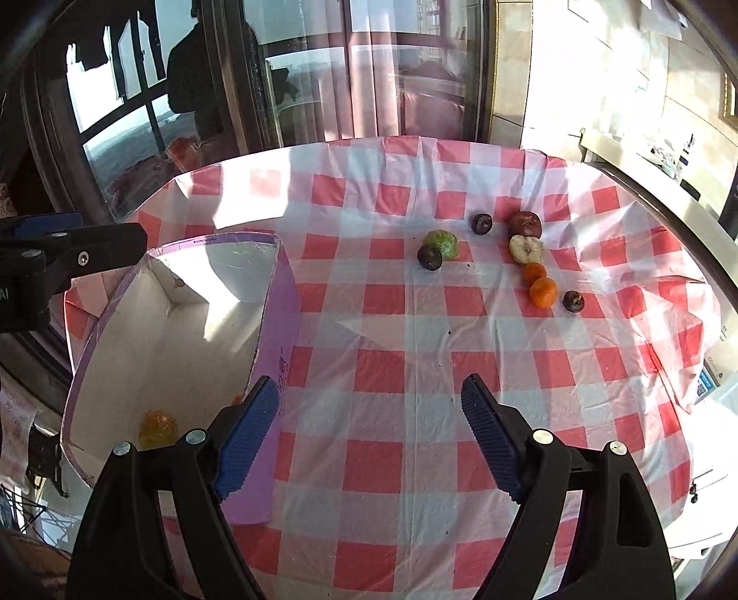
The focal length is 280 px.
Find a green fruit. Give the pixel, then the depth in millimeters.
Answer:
(443,243), 432 millimeters

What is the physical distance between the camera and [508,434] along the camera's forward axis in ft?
0.240

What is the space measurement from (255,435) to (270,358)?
0.536 feet

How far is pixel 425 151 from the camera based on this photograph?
1.344ft

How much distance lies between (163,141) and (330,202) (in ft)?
6.925

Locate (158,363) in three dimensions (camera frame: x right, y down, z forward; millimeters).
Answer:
(-321, 87, 336)

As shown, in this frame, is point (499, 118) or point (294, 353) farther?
point (499, 118)

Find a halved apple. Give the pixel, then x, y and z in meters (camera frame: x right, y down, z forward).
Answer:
(525, 249), at (0.256, -0.094, 0.416)

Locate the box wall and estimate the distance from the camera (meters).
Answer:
[277,296], 0.279 meters

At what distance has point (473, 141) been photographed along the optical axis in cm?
58.1

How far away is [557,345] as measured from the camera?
32.8cm

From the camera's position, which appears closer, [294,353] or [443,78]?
[294,353]

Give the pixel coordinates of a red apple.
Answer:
(525, 224)

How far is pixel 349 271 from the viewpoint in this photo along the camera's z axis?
43.6 cm

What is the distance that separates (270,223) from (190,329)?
9.01 inches

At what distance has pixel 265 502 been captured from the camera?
0.705ft

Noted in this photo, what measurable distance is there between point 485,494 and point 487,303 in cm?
25.6

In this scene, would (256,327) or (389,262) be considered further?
(389,262)

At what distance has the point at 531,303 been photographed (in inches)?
14.90

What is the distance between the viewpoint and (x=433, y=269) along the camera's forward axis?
0.421 m

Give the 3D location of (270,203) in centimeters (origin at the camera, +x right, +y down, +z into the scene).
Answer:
(-17.6, -18.0, 45.6)
